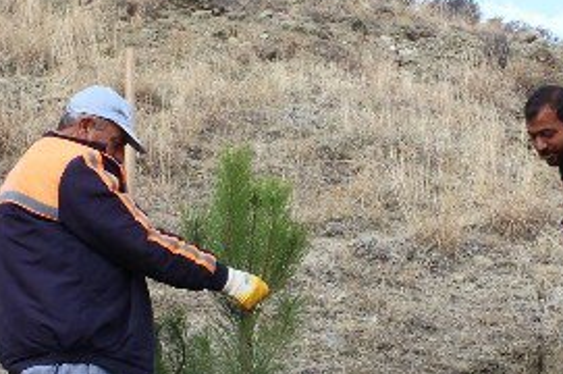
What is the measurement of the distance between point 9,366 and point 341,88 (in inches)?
280

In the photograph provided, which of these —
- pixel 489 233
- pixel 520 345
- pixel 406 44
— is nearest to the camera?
pixel 520 345

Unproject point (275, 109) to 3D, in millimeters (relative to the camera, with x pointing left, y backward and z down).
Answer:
(52, -9779, -701)

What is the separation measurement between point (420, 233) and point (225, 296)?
328 cm

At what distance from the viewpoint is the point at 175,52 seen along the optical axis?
1147 cm

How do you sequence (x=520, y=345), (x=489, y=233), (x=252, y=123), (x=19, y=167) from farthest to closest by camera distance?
1. (x=252, y=123)
2. (x=489, y=233)
3. (x=520, y=345)
4. (x=19, y=167)

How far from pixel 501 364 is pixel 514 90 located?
660 centimetres

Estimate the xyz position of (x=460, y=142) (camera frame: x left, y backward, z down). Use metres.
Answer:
(-1.53, -9.13, -0.38)

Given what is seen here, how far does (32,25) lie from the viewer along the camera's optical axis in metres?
11.2

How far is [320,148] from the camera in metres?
8.81

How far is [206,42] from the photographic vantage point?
39.0 ft

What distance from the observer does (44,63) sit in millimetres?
10484

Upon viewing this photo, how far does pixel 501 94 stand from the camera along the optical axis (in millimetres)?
11350

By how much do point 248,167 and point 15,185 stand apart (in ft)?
2.79

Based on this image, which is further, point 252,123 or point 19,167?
point 252,123

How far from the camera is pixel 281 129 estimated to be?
922 cm

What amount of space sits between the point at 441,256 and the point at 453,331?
1.10 metres

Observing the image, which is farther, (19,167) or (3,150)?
(3,150)

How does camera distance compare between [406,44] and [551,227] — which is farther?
[406,44]

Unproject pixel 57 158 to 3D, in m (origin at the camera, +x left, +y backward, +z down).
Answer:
(0.76, -3.66, -0.09)

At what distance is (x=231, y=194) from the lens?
3.94 metres

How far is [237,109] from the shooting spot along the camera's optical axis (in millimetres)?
9666

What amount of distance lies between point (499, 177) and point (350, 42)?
478cm
